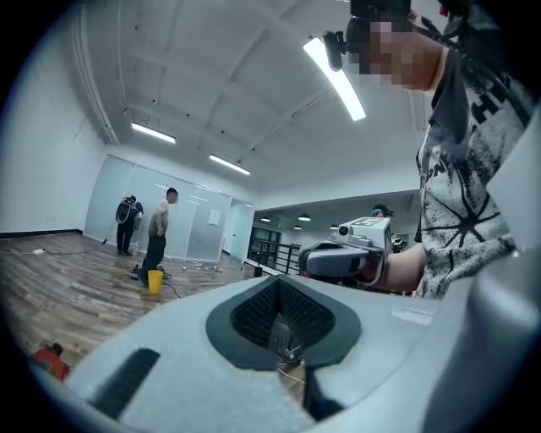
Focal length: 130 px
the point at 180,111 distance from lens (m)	2.5
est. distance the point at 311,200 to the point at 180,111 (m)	4.5
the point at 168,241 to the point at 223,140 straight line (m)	3.6
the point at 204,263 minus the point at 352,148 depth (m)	1.1
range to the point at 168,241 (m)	3.3
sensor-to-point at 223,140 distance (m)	3.5
